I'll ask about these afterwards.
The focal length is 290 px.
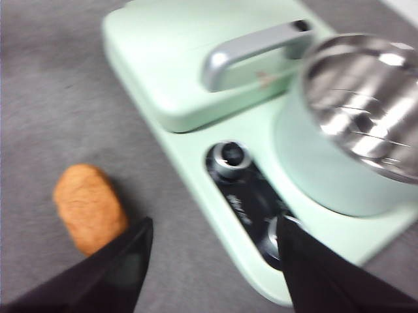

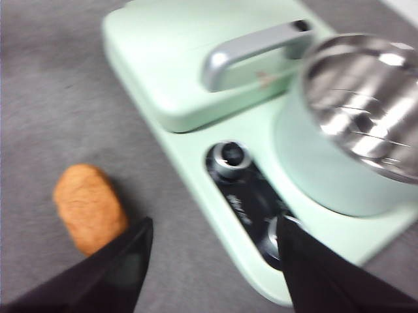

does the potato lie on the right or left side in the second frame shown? Left
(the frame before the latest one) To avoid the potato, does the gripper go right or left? Right
